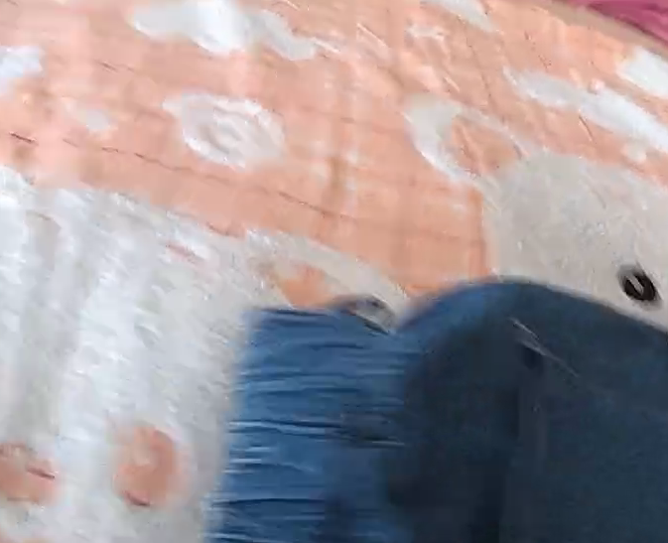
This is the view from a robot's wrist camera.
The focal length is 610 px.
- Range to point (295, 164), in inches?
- 12.4 in.
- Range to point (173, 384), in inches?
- 7.9 in.
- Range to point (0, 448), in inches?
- 6.9 in.
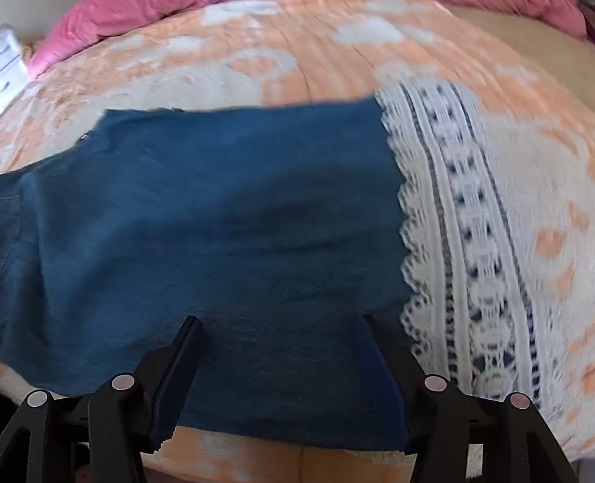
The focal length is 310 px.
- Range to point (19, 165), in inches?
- 11.1 in.
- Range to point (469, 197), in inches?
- 5.5 in.
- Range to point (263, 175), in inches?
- 6.7 in.
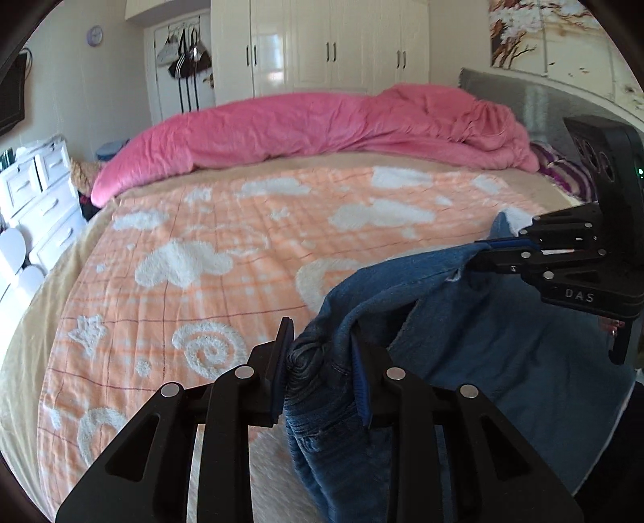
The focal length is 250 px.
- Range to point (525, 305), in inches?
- 7.2 in.
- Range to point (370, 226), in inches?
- 14.1 in.
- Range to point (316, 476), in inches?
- 3.8 in.
